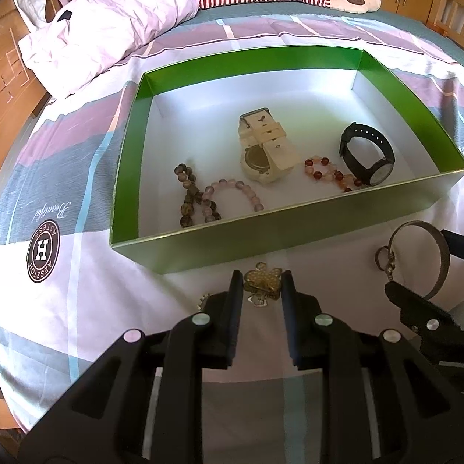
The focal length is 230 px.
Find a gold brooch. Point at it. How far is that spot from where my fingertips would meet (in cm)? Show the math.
Where the fingertips would meet: at (259, 278), depth ~ 13.1 cm
Gold brooch: at (261, 282), depth ~ 12.0 cm
Ahead = object depth - fingertip depth = 12.0 - 13.1 = -1.1 cm
Right of the fingertips ~ 0.1 cm
Down from the fingertips ~ -0.1 cm
Total distance = sqrt(ahead**2 + right**2 + down**2) = sqrt((-1.1)**2 + 0.1**2 + (-0.1)**2) = 1.1 cm
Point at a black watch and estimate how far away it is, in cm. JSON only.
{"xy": [371, 175], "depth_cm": 18.5}
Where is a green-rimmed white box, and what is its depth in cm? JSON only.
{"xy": [214, 79], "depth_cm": 22.6}
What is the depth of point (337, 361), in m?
0.057
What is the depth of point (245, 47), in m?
0.349
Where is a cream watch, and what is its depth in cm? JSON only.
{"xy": [269, 155], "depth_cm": 15.5}
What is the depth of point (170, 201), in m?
0.202
